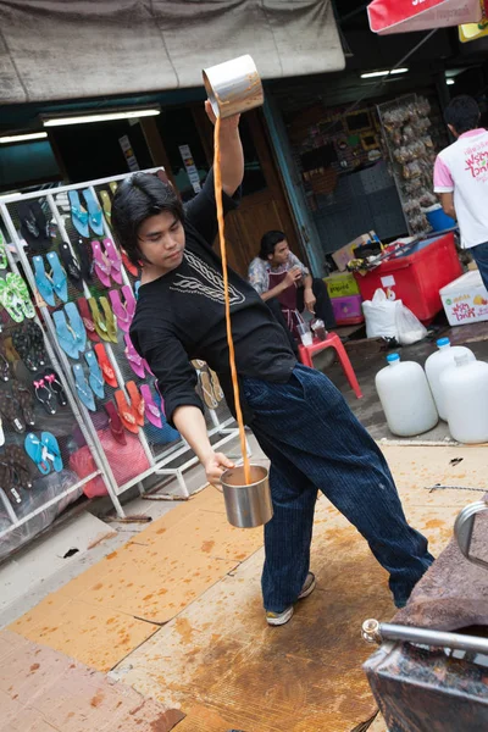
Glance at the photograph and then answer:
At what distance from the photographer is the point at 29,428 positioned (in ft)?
13.8

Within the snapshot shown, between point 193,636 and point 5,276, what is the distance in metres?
2.50

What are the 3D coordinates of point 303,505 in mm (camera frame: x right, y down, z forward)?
(250, 591, 2701)

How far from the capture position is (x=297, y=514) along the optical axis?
2.70 metres

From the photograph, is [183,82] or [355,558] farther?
[183,82]

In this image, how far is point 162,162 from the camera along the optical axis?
7539 millimetres

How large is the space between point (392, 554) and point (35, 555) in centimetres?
275

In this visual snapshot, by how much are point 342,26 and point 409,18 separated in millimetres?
5876

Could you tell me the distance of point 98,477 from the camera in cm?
461

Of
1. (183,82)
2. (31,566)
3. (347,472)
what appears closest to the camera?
(347,472)

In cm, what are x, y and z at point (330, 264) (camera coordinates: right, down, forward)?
(128, -152, 952)

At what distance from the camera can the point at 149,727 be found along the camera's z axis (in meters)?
2.46

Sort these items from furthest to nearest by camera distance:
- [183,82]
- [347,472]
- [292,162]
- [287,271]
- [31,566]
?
[292,162]
[287,271]
[183,82]
[31,566]
[347,472]

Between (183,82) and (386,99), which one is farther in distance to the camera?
(386,99)

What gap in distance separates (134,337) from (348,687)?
4.92ft

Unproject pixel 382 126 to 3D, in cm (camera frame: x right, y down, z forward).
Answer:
(204, -353, 939)

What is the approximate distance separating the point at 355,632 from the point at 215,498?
199cm

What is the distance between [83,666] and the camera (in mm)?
3002

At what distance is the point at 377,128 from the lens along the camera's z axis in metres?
10.1

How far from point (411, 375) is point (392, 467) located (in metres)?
0.75

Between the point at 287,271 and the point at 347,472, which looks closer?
the point at 347,472

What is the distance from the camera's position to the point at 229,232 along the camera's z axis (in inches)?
328

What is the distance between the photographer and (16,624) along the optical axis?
366 centimetres
